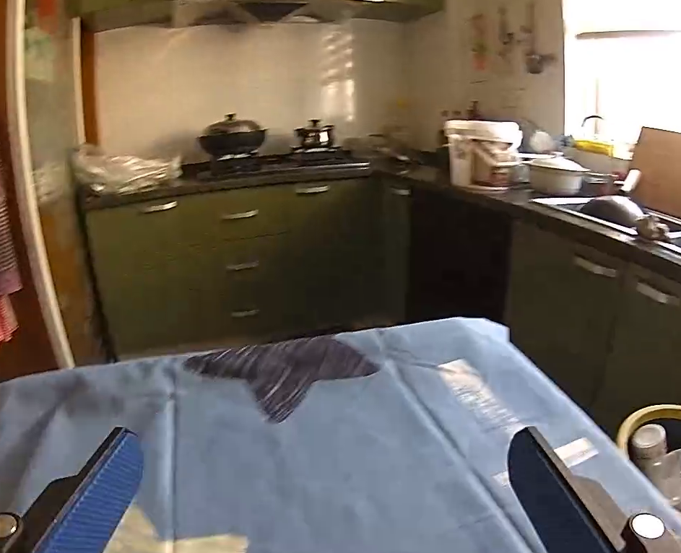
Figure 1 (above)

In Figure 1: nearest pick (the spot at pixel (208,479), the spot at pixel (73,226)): the spot at pixel (208,479)
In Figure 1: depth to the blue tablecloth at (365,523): 1.0 ft
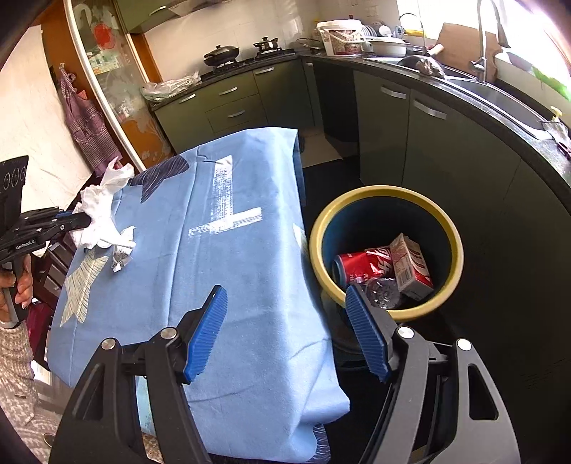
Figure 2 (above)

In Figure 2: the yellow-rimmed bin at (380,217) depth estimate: 1.2 ft
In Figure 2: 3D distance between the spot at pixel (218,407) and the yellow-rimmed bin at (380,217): 1.2 ft
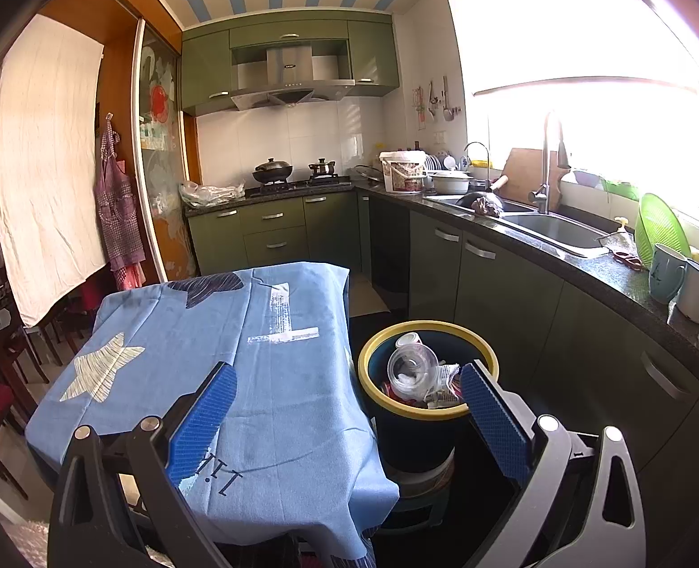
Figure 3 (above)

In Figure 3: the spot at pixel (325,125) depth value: 7.2 ft
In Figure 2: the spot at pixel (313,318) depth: 0.8 ft
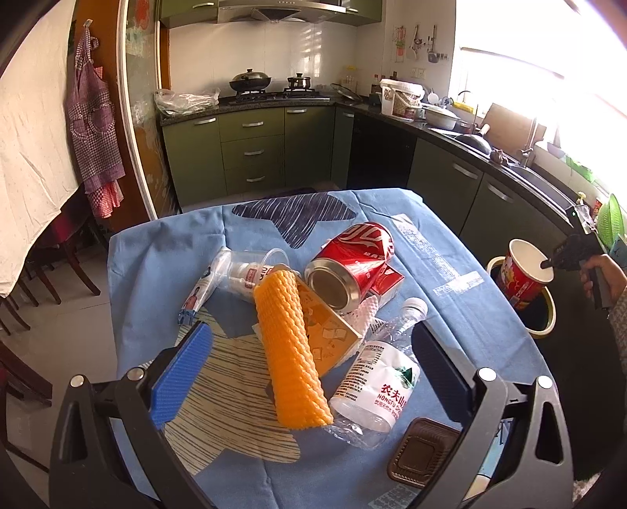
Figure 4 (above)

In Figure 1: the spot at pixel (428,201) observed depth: 5.2 ft
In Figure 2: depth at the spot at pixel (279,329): 0.7 ft
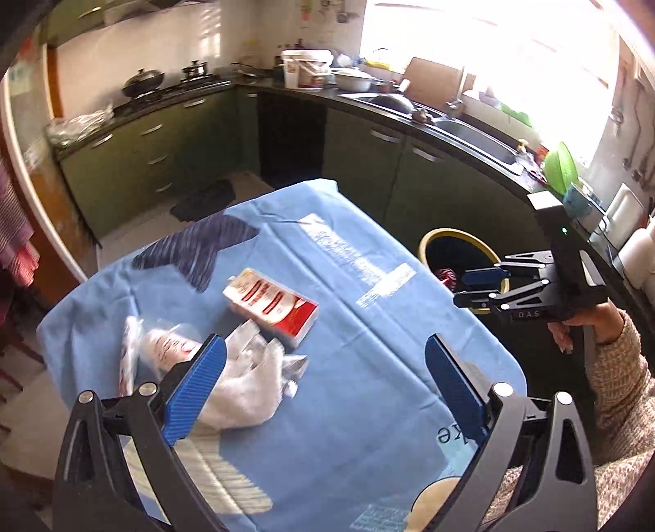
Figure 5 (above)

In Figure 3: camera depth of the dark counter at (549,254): 1.6 ft
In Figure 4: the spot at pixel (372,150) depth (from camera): 4.4 ft
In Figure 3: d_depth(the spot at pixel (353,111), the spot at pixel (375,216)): 1.8 ft
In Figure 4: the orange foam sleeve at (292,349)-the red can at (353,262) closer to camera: the orange foam sleeve
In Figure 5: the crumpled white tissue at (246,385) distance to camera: 0.7 ft
